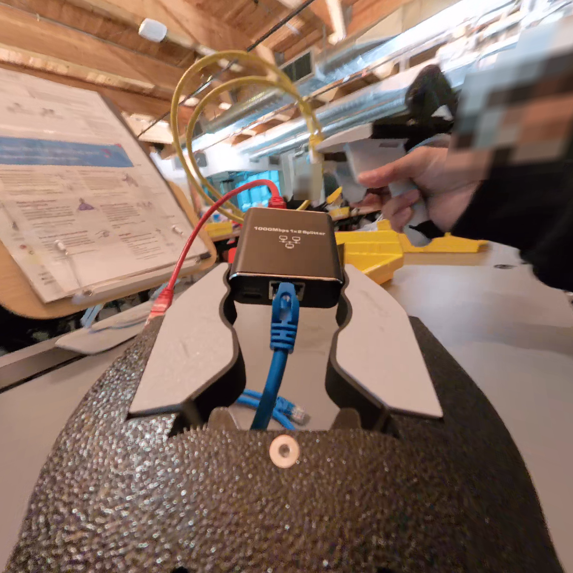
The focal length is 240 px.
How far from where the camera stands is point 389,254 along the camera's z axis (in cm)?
53.7

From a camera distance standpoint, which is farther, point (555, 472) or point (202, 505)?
point (555, 472)

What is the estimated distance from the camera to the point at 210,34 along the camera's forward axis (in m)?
3.201

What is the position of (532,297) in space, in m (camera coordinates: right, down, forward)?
(0.375, 0.016, 0.366)

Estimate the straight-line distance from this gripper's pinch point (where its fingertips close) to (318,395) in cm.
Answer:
15.6

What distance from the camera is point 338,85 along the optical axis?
435.3cm

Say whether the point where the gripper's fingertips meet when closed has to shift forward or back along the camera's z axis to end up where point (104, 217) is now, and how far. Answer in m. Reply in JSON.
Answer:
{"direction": "forward", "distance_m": 0.275}

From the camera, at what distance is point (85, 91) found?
0.523 meters

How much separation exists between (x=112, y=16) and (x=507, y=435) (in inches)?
196.15

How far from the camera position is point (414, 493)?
43mm

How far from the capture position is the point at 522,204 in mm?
218

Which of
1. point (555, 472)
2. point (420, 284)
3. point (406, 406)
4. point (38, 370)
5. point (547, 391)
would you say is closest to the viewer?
point (406, 406)

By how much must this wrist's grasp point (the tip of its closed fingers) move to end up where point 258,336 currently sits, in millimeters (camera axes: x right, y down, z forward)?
(-43, 88, 231)

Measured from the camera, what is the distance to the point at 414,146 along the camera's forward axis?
9.82 inches

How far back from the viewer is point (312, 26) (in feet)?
11.665

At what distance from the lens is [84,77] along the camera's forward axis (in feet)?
12.994

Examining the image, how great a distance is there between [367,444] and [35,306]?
0.435 meters

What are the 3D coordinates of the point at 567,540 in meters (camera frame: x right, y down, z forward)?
(0.142, 0.128, 0.121)

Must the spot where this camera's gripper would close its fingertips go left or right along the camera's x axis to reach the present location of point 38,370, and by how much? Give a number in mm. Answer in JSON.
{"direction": "left", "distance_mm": 381}

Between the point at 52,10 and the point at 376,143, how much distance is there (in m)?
4.832

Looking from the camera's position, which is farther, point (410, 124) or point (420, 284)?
point (420, 284)

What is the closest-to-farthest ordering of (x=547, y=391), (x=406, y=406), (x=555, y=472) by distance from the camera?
(x=406, y=406) → (x=555, y=472) → (x=547, y=391)

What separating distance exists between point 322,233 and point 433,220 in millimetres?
200

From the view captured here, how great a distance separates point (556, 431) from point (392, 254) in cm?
40.3

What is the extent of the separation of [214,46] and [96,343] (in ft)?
14.605

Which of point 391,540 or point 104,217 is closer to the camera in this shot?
point 391,540

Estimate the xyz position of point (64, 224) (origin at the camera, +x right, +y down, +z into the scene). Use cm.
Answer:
(-34.4, -9.6, 37.2)
